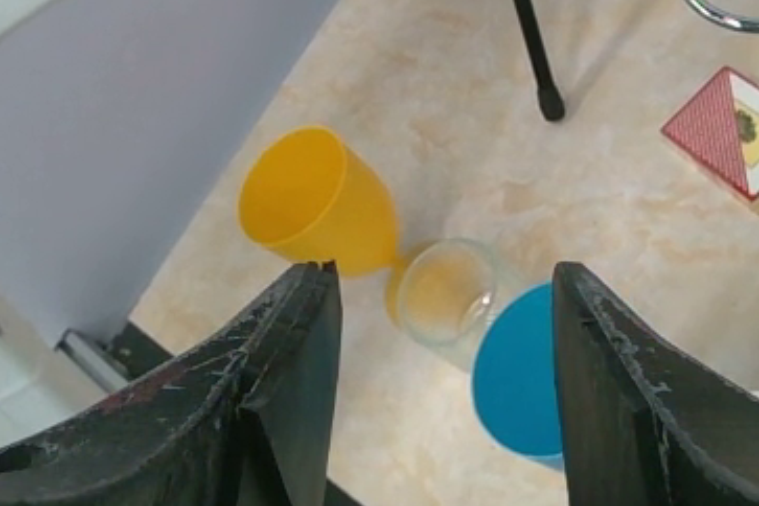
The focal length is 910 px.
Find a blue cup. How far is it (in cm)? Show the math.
Pixel: (515, 360)
Endpoints: (509, 306), (519, 454)
Apparent size = √((519 − 509)² + (454 − 306)²) = 148 px
Actual size ≈ 6.8 cm
Depth = focal length × actual size / apparent size = 910 × 6.8 / 148 = 41.8 cm
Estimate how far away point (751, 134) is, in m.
0.580
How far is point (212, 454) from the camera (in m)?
0.075
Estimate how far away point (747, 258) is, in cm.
56.3
